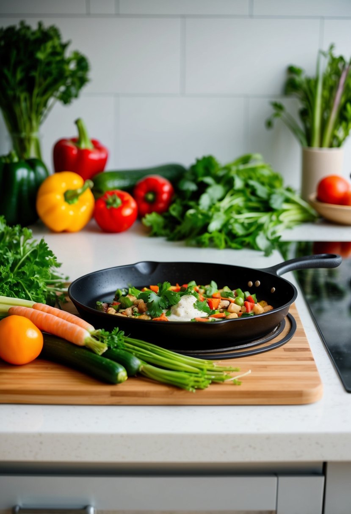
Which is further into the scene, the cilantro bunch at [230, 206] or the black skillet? The cilantro bunch.
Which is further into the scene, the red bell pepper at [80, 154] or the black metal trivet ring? The red bell pepper.
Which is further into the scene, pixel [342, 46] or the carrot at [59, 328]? Pixel [342, 46].
